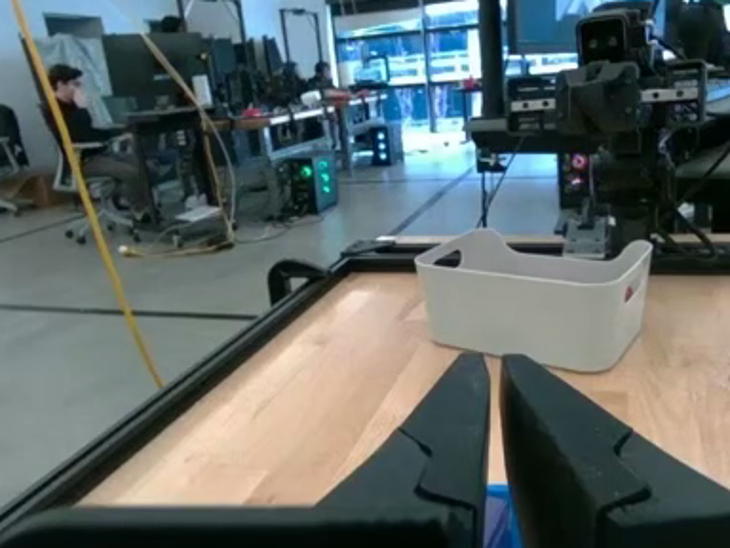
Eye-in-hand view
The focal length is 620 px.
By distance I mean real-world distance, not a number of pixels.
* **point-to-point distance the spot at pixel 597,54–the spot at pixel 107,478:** 54.8 centimeters
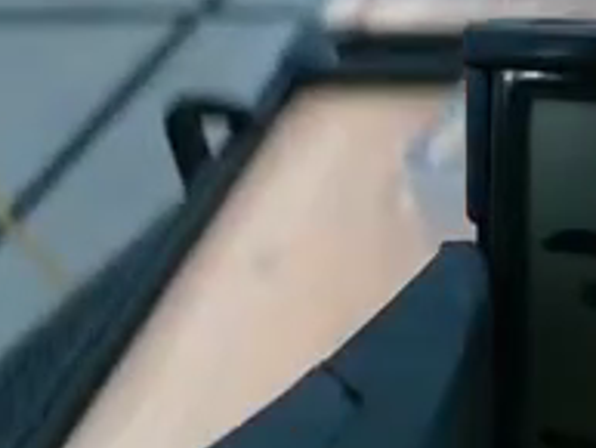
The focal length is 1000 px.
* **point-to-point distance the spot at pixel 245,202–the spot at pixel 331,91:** 15.0 centimeters
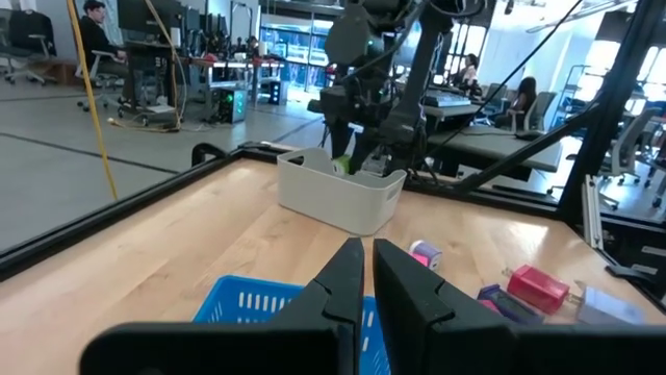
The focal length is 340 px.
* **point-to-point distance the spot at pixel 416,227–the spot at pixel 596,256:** 31.2 centimeters
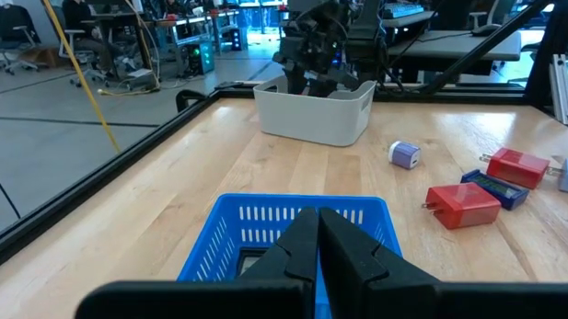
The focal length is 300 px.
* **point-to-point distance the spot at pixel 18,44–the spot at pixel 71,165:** 436.0 centimeters
